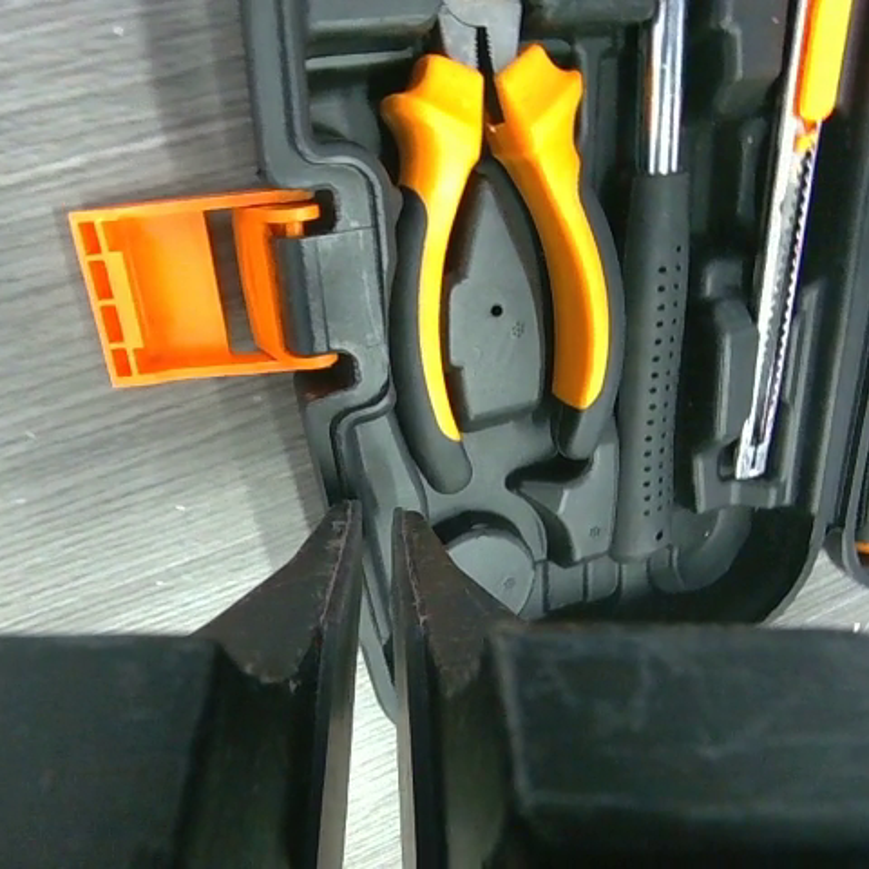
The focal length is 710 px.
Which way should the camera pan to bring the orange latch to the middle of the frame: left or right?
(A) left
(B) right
A
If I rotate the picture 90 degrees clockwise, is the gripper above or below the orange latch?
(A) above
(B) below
B
